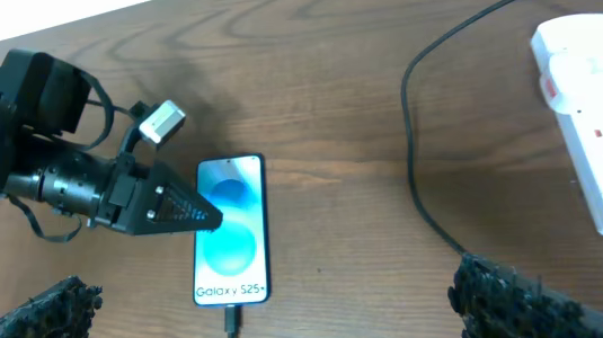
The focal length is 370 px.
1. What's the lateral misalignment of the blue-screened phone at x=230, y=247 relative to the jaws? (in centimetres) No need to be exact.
left: 3
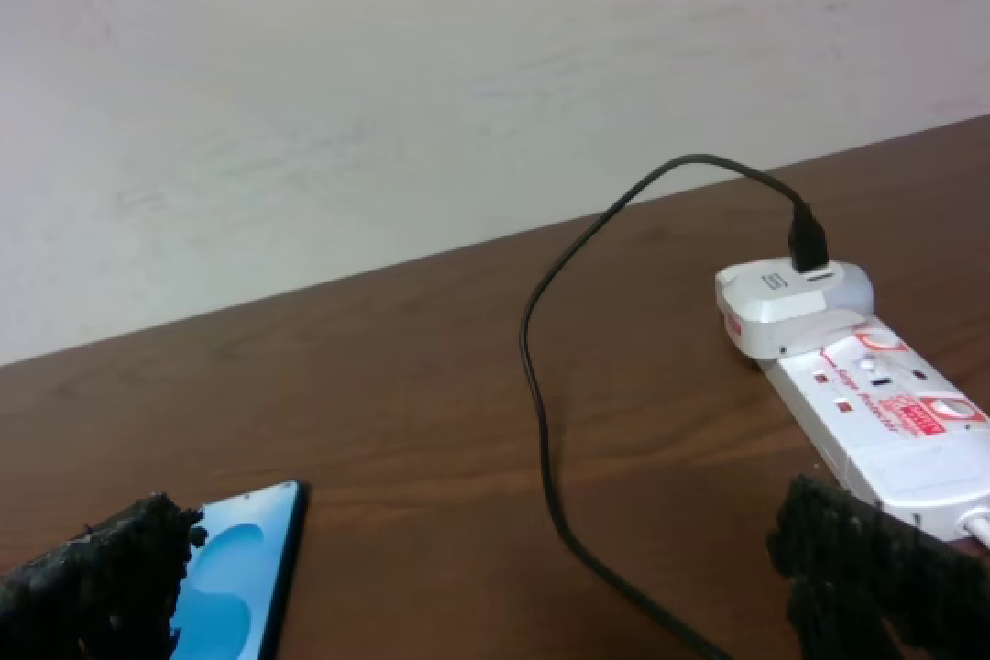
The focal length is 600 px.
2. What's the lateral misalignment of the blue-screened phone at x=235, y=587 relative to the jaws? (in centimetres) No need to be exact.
left: 12
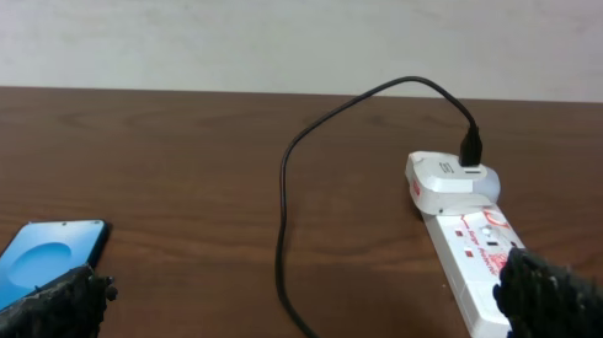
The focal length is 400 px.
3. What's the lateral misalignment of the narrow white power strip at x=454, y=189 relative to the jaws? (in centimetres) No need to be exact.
right: 14
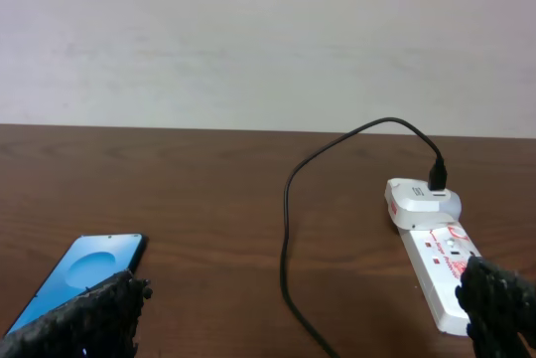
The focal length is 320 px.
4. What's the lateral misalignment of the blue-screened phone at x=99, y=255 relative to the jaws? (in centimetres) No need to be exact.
left: 19
